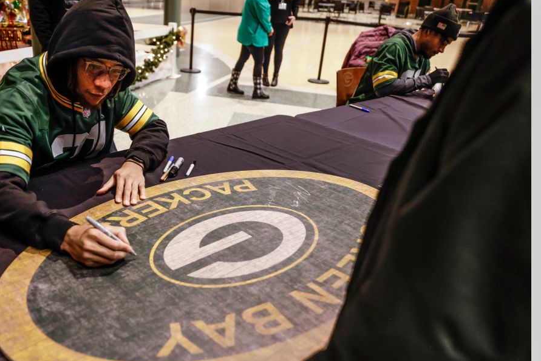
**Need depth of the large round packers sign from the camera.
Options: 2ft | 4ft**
4ft

